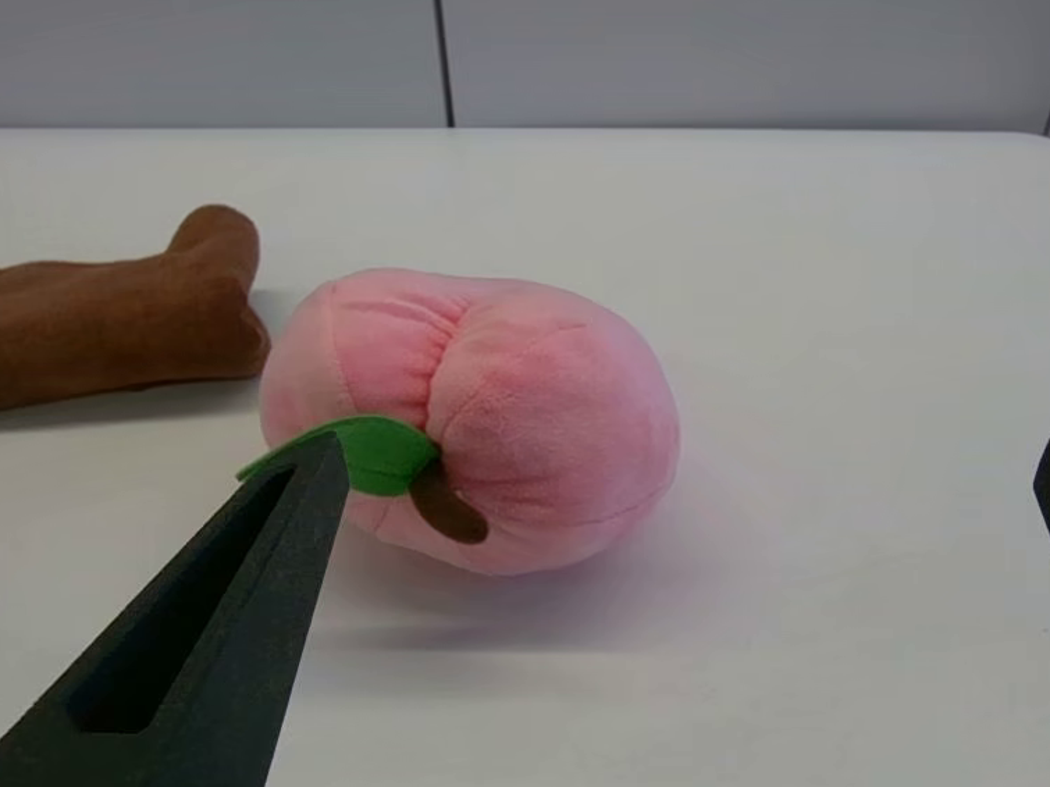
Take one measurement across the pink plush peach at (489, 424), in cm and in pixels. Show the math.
True span ≈ 11.2 cm
Opposite edges: (260, 404), (678, 442)
Apparent span = √((678 - 260)² + (442 - 404)²) = 420 px
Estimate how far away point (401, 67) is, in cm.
57.5
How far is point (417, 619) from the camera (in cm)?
26.0
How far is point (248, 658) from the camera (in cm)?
9.4
